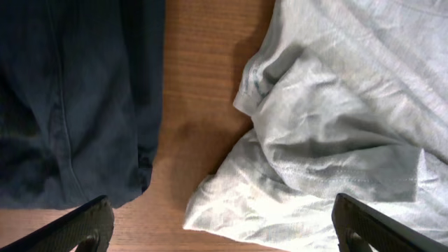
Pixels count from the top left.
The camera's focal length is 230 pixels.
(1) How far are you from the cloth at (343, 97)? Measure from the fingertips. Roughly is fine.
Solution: 13 centimetres
